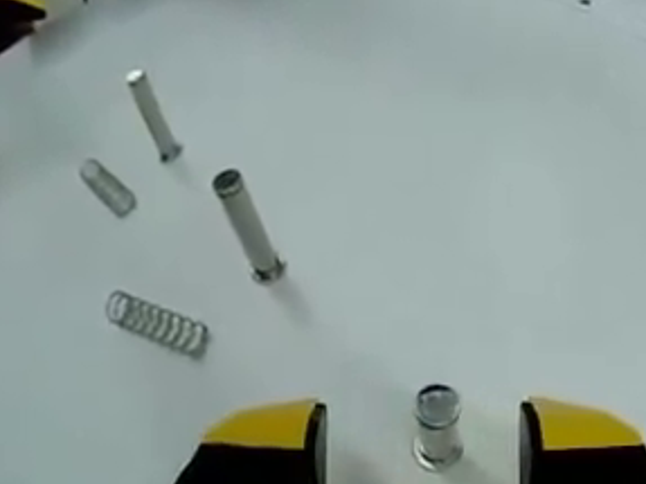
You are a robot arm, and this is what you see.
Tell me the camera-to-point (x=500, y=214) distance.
0.210 m
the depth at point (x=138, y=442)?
0.174 m
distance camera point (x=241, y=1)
0.417 m
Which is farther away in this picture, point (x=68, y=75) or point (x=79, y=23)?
Point (x=79, y=23)
